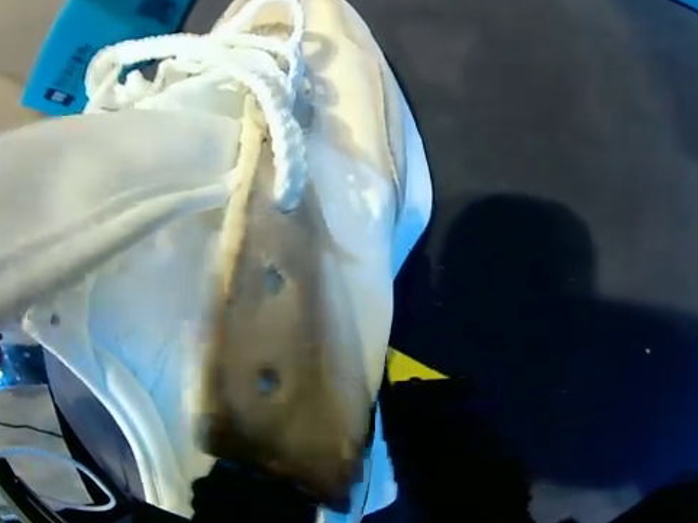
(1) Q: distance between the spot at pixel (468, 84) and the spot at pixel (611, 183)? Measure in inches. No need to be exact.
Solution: 3in.
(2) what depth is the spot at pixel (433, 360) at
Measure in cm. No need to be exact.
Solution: 13cm.
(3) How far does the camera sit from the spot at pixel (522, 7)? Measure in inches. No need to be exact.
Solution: 4in.
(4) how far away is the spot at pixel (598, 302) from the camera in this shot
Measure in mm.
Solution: 101mm.
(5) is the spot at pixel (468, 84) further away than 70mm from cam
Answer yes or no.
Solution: Yes.
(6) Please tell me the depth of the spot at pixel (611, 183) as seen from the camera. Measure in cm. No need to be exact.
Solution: 10cm.
